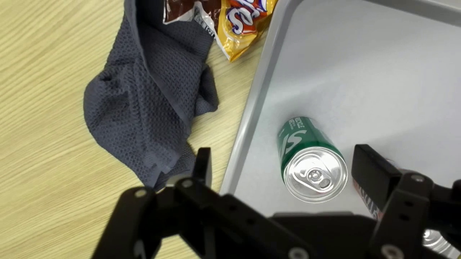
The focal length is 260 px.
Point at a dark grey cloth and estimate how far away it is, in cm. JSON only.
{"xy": [152, 90], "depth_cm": 28.1}
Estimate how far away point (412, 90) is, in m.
0.299
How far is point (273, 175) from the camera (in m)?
0.348
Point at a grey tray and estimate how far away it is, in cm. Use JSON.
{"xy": [359, 70], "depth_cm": 30.2}
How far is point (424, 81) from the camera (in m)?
0.294
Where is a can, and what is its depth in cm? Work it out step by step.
Location: (314, 168)
Edges: (283, 180), (332, 143)
Apparent size = sqrt((332 - 283)^2 + (180 - 143)^2) = 61 px
Actual size: about 5.0 cm
Distance from the camera = focal length * actual size / apparent size = 260 * 5.0 / 61 = 21.3 cm
